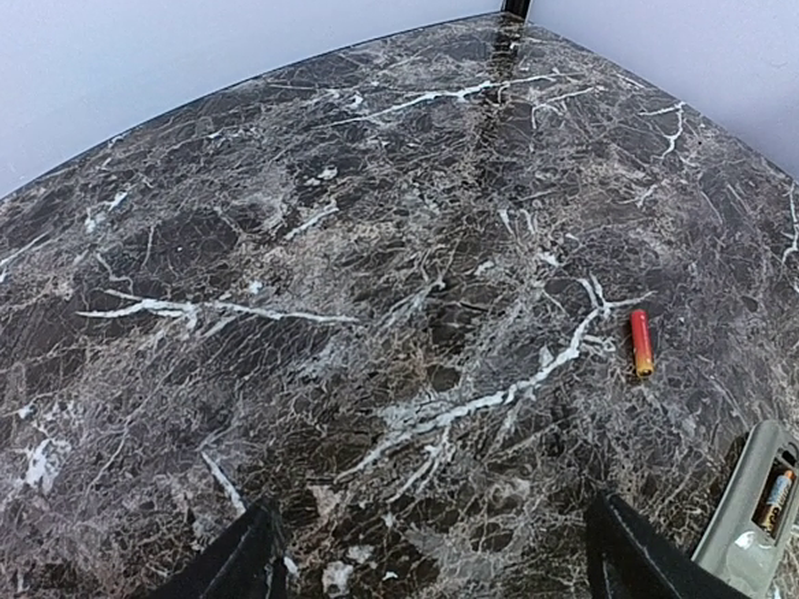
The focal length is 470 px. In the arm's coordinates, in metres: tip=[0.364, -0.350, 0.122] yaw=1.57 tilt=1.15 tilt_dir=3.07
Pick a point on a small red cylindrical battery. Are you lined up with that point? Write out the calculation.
Small red cylindrical battery: pixel (643, 349)
Going straight down, the gripper lands at: (401, 567)
Error right in the image ≈ 0.137 m
Error up in the image ≈ 0.111 m
Image right, in the arm's axes = (cos(yaw), sin(yaw)) = (cos(1.57), sin(1.57)) = (0.001, 1.000)
Image up, in the arm's axes = (-sin(yaw), cos(yaw)) = (-1.000, 0.001)
Move = error right × image right + error up × image up = 0.137 × (0.001, 1.000) + 0.111 × (-1.000, 0.001) = (-0.111, 0.137) m
Goal = tip + move = (0.364, -0.350) + (-0.111, 0.137) = (0.253, -0.213) m
Distance to move = √((-0.111)² + 0.137²) = 0.176 m
Lined up (within 0.02 m)? 0.176 ≥ 0.02, so no
